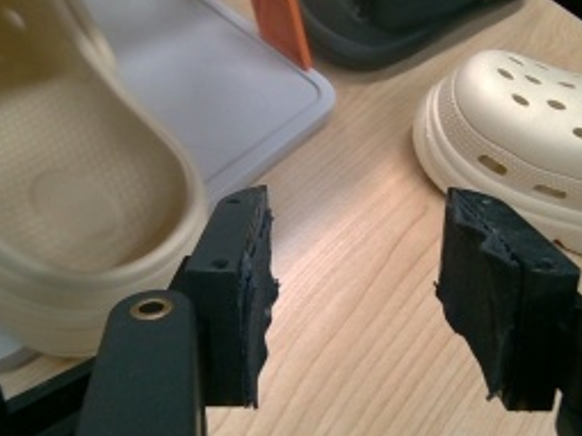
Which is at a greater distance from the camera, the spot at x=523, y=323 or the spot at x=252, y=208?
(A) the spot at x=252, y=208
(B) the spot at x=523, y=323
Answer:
A
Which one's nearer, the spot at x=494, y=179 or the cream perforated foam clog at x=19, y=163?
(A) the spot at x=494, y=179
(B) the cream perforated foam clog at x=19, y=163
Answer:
B
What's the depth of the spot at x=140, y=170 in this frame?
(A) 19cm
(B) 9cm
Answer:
A
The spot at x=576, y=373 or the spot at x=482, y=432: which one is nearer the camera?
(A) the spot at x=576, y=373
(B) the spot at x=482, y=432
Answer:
A
